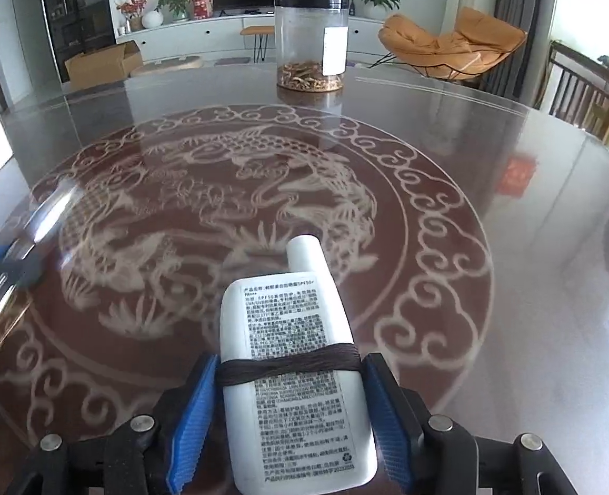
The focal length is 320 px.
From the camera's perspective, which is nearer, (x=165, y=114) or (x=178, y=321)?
(x=178, y=321)

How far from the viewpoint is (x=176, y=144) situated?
0.862 feet

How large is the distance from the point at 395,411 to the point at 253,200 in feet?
0.521

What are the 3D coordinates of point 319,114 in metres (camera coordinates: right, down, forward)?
(0.016, -0.134, 0.308)

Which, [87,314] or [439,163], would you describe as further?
[439,163]

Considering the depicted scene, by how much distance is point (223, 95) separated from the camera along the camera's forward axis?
1.152 ft

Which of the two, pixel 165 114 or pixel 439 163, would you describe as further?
pixel 165 114

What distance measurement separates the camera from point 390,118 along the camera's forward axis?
12.33 inches

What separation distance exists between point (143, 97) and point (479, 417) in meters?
0.478

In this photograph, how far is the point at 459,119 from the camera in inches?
13.30

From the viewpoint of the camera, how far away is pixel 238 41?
2.260 meters

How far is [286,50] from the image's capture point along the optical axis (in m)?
0.332

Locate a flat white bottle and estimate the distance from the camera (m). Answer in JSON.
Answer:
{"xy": [293, 380], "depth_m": 0.103}

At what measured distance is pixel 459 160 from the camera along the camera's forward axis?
0.859 ft

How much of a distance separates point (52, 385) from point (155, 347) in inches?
2.40

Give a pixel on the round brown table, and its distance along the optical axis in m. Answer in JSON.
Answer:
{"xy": [520, 296], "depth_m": 0.160}

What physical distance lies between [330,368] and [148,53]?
3190 mm

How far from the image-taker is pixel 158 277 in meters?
0.160

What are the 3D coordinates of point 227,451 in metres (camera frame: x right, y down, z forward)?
(-0.029, 0.077, 0.103)

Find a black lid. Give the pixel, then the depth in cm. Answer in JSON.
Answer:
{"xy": [311, 1], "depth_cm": 27.0}
